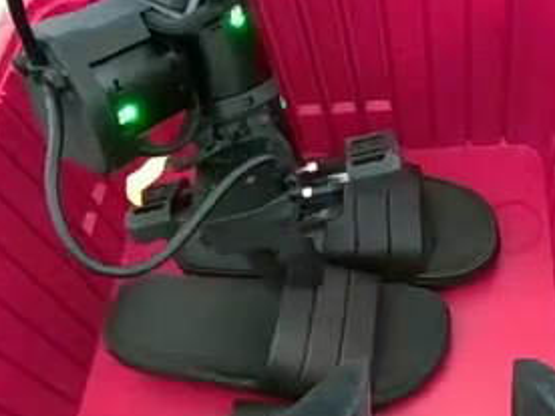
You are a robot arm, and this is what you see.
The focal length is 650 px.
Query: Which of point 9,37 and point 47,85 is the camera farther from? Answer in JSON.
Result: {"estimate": "point 9,37"}
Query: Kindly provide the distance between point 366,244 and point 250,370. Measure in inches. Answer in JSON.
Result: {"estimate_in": 5.1}
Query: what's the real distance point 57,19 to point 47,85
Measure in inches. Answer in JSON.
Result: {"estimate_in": 1.3}
